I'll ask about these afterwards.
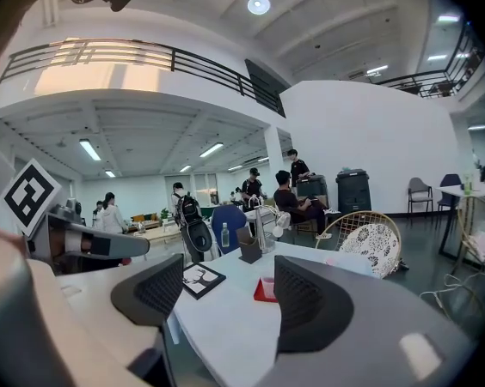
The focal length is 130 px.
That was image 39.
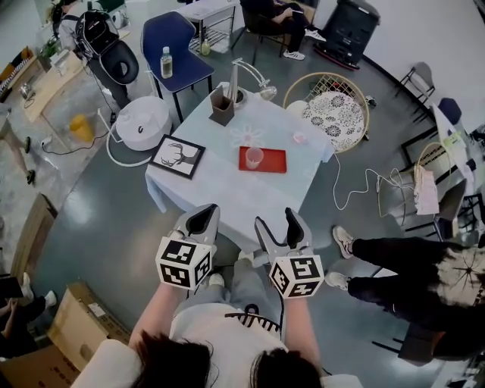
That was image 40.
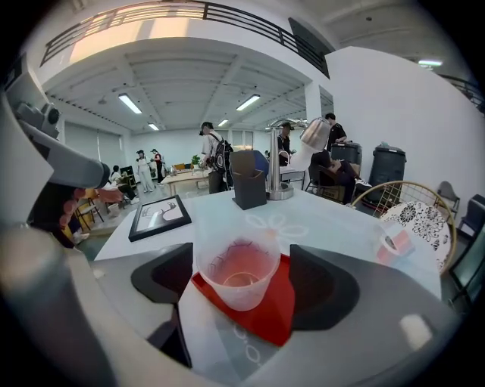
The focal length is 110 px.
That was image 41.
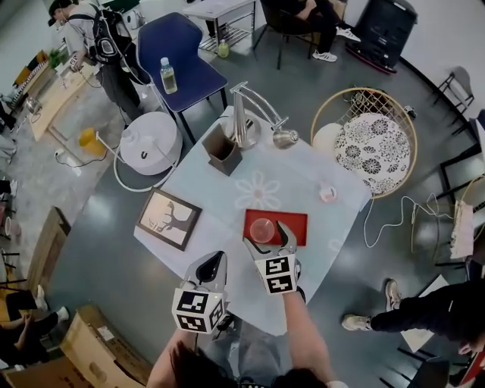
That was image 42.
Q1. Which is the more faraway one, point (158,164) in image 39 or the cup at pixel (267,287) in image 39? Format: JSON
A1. {"result": "point (158,164) in image 39"}

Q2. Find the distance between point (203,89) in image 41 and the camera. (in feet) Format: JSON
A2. {"result_ft": 7.3}

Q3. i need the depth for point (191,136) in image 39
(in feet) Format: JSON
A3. {"result_ft": 9.0}

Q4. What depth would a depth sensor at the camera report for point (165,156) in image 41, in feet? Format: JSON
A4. {"result_ft": 15.1}

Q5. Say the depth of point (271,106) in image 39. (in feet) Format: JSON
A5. {"result_ft": 10.4}

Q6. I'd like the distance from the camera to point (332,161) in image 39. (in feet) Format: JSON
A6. {"result_ft": 8.1}

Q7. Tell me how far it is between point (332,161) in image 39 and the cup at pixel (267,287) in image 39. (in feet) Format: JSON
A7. {"result_ft": 9.7}

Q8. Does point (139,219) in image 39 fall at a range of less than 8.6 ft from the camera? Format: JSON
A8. {"result": false}

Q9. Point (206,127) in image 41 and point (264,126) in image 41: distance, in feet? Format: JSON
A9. {"result_ft": 13.6}

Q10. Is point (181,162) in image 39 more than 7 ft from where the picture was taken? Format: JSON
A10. {"result": true}

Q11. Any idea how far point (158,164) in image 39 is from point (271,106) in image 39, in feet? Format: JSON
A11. {"result_ft": 14.7}

